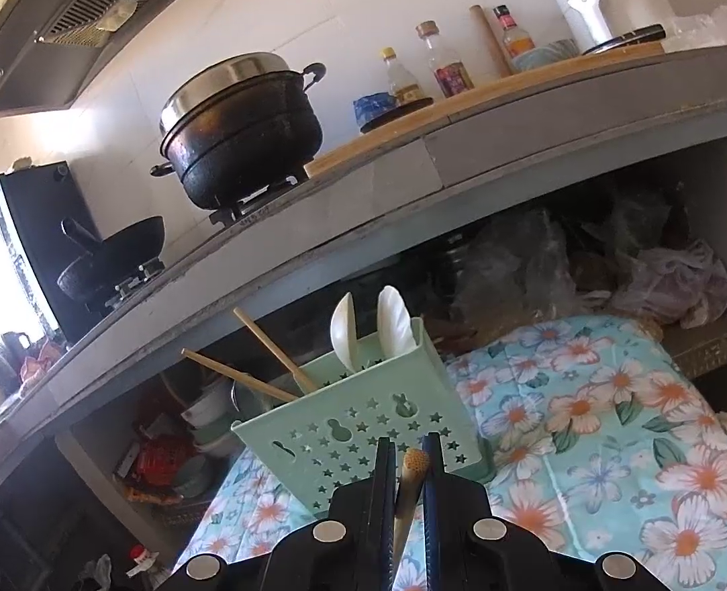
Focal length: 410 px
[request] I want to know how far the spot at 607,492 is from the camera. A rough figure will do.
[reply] Maybe 0.22 meters.
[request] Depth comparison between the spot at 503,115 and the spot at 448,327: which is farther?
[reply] The spot at 448,327 is the more distant one.
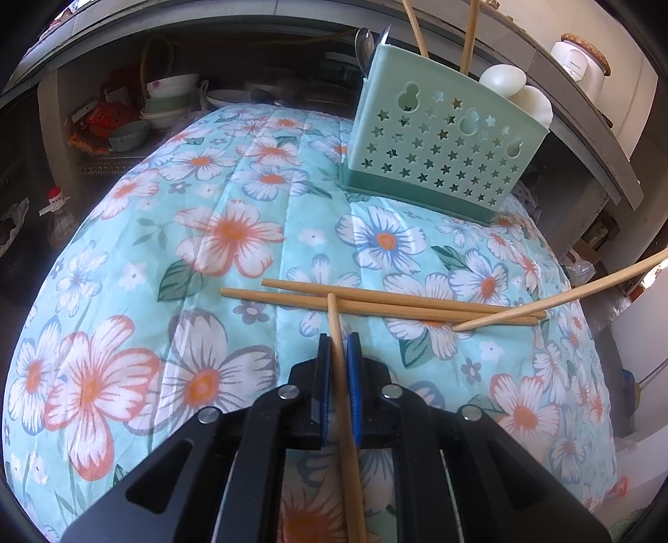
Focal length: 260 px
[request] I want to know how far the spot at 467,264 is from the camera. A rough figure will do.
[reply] Maybe 0.18 meters.
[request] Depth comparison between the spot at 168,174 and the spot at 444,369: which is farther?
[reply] The spot at 168,174 is the more distant one.
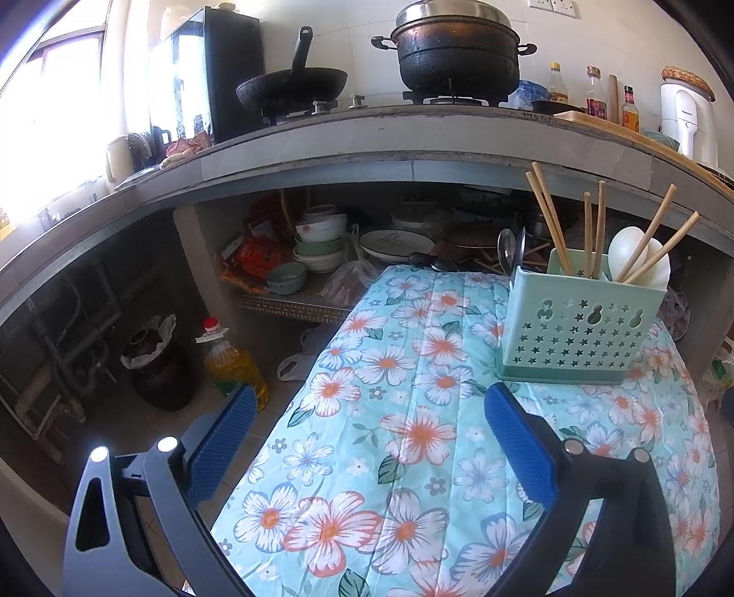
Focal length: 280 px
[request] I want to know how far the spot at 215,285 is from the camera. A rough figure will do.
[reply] Maybe 0.72 meters.
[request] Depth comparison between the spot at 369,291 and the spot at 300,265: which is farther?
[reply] The spot at 300,265 is the more distant one.
